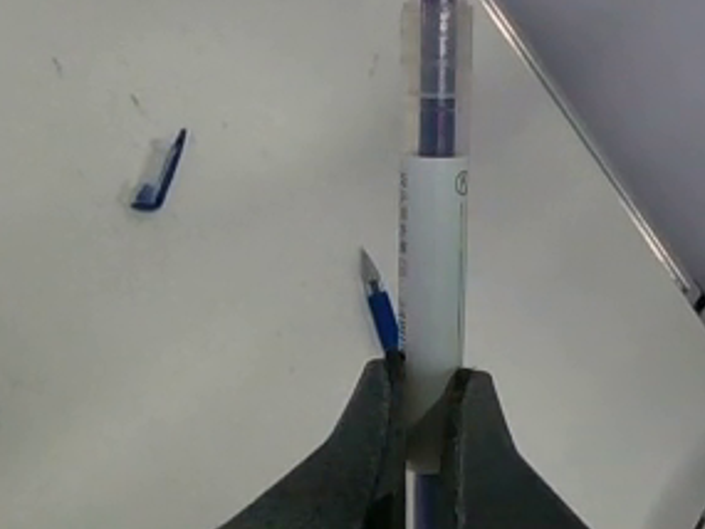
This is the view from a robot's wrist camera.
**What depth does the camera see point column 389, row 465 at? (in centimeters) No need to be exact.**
10 centimeters

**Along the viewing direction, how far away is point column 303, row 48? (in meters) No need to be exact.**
0.53 meters

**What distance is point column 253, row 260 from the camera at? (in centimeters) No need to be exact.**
46 centimeters

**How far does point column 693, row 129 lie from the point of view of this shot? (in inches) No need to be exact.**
26 inches

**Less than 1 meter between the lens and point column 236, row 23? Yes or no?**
yes

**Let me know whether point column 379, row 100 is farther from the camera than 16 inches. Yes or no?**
yes

